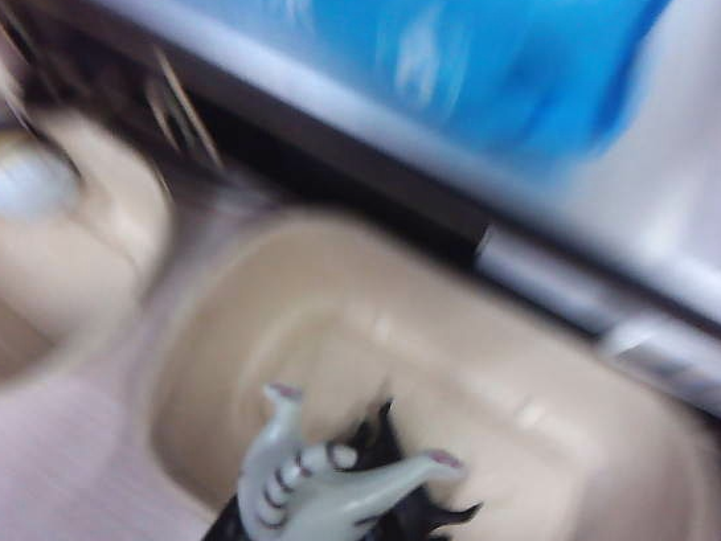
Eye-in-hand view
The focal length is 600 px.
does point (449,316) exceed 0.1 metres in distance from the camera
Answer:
yes
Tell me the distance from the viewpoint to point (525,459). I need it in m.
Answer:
approximately 0.237 metres
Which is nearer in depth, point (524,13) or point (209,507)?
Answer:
point (524,13)
